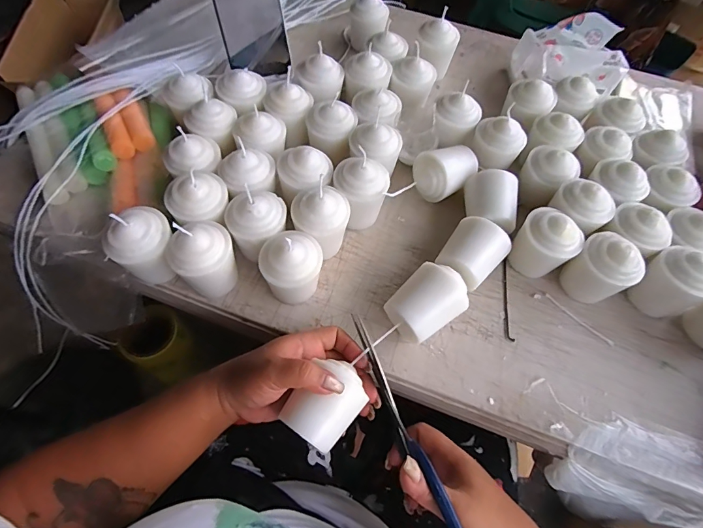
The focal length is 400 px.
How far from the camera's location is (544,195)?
0.44 meters

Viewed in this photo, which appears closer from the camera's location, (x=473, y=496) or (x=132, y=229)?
(x=473, y=496)

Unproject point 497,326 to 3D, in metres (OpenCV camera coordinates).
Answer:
(0.145, 0.062, 0.401)

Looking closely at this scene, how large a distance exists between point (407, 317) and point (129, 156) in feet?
1.15

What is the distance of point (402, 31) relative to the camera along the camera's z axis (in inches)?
25.95

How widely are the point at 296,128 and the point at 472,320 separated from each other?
0.946 feet

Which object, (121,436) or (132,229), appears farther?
(132,229)

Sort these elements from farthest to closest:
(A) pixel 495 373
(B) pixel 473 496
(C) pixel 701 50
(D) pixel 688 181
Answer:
1. (C) pixel 701 50
2. (D) pixel 688 181
3. (A) pixel 495 373
4. (B) pixel 473 496

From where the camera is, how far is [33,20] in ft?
3.83

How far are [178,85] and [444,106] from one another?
1.007 ft

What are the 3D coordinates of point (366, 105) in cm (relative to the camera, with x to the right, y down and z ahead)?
(1.7, -18.3, 45.9)

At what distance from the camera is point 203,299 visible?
400 mm

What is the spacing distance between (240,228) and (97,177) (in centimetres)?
21.0

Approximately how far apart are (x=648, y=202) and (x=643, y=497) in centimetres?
29.6

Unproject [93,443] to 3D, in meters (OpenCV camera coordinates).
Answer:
(-0.200, 0.139, 0.302)

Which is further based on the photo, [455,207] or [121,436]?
[455,207]

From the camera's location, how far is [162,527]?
0.719 feet

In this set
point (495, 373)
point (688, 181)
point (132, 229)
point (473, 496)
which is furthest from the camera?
point (688, 181)

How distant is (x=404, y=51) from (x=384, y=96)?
0.380 feet

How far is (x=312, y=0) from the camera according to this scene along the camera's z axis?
638 mm

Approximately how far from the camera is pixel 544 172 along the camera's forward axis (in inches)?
17.34

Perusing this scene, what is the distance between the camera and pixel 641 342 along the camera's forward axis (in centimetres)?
40.8

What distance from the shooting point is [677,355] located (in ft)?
1.33
